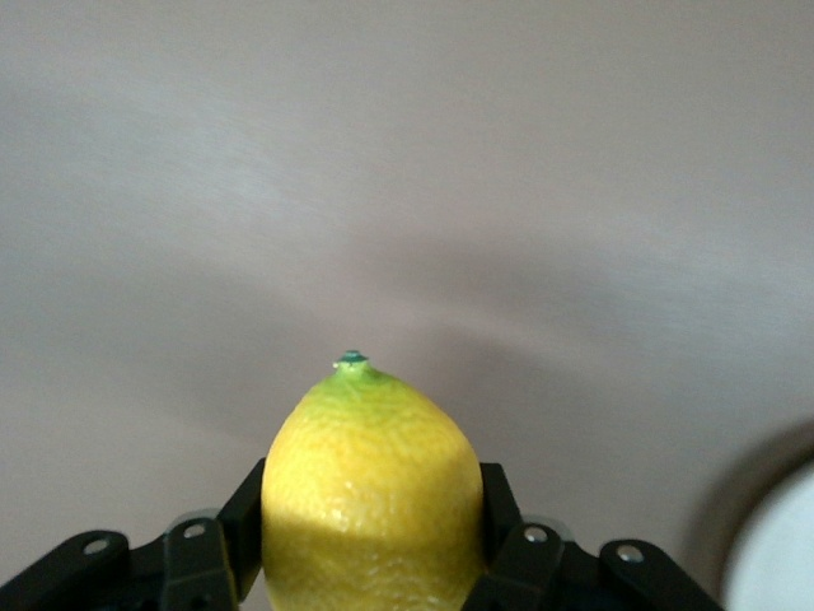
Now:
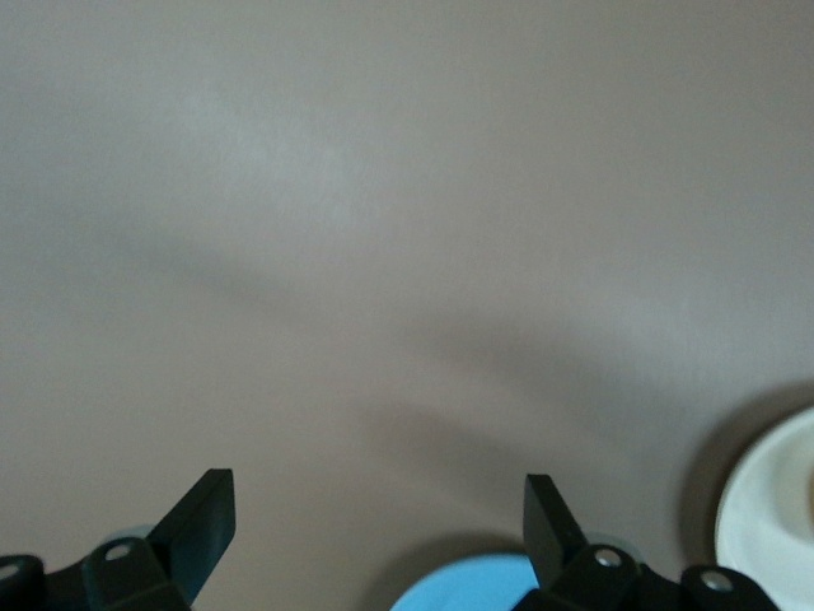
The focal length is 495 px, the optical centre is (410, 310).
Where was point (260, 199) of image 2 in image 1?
[73, 302]
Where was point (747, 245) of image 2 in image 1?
[715, 256]
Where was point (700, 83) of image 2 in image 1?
[625, 54]
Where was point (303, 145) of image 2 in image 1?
[113, 223]
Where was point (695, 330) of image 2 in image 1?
[664, 372]
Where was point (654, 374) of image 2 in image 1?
[621, 434]
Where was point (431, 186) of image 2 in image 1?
[295, 249]
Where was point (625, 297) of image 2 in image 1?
[570, 347]
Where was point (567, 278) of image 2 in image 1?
[494, 336]
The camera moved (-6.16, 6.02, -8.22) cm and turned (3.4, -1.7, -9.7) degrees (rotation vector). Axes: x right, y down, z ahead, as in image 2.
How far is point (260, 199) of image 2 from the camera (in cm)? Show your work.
Match in image 1: (73, 302)
Lens distortion: small
Corrected for the turn = (73, 302) rotated by (-3.4, 1.7, 9.7) degrees = (98, 277)
Disparity in x = 98 - 260 = -162 px
Pixels from centre = 98 - 410 = -312 px
Depth = (focal length × move right - pixels from centre × move ahead) / disparity = (495 × (-6.16) - (-312) × (-8.22)) / (-162) = (-3049.2 - 2564.64) / (-162) = -5613.84 / (-162) = 34.7 cm
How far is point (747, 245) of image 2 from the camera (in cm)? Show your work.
Match in image 1: (715, 256)
Lens distortion: small
Corrected for the turn = (715, 256) rotated by (-3.4, 1.7, 9.7) degrees = (737, 339)
Disparity in y = 339 - 245 = 94 px
Pixels from centre = 339 - 310 = 29 px
Depth = (focal length × move down - pixels from centre × move ahead) / disparity = (495 × 6.02 - 29 × (-8.22)) / 94 = (2979.9 - (-238.38)) / 94 = 3218.28 / 94 = 34.2 cm
